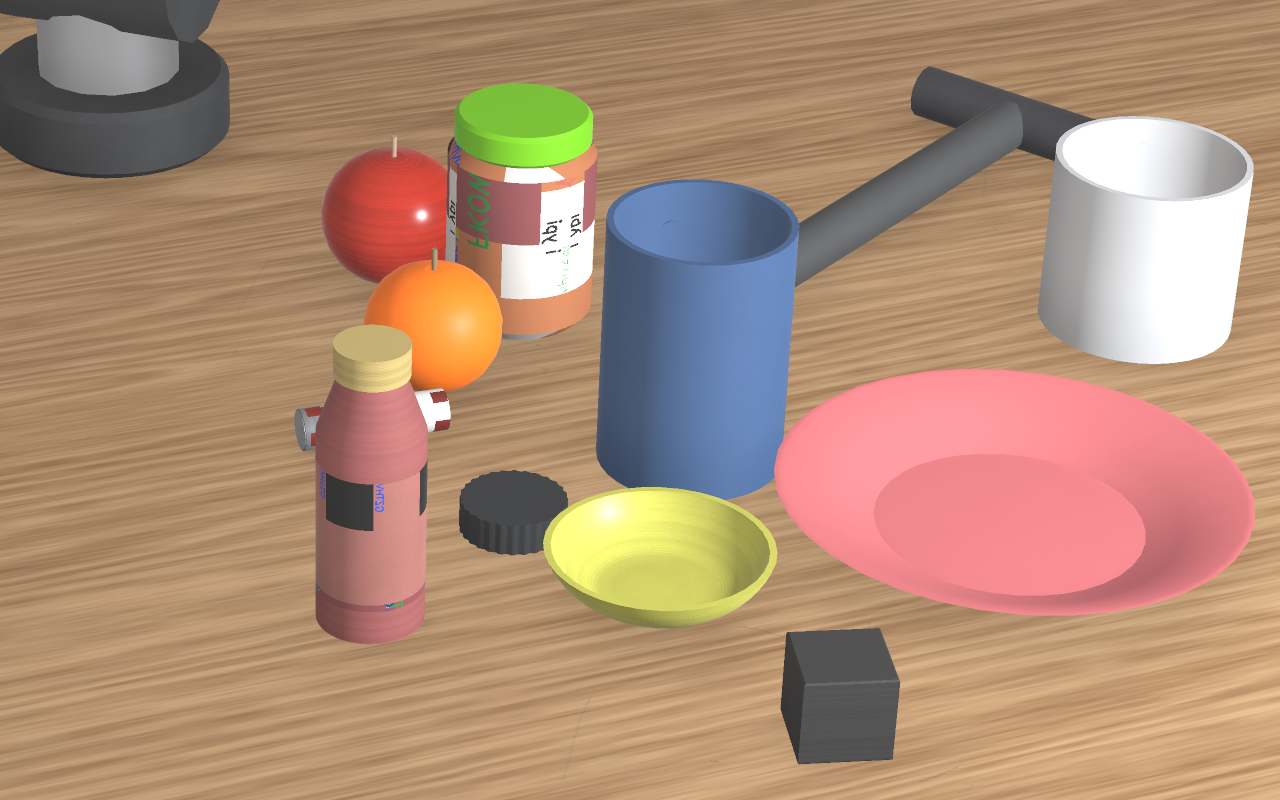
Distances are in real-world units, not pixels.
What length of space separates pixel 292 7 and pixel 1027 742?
0.76 metres

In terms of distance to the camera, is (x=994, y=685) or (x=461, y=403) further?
(x=461, y=403)

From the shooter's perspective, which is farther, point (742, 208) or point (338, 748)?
point (742, 208)

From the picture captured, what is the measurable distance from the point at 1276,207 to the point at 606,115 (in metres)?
0.34

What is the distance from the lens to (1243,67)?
1.90m

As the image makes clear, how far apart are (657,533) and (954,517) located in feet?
0.42

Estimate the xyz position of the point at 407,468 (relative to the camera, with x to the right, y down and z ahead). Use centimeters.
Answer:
(-8.9, 2.6, 133.8)

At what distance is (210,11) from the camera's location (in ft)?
5.70

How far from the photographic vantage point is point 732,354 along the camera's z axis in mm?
1443

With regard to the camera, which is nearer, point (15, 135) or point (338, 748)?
point (338, 748)

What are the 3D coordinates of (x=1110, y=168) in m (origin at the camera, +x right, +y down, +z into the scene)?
(0.221, -0.109, 1.646)

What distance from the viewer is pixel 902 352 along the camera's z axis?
5.248 feet

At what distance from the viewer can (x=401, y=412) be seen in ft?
4.37

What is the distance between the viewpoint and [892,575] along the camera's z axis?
1401 mm

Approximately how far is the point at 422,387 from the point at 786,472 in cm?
17.5

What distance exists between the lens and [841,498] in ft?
4.81

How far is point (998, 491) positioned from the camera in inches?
58.53
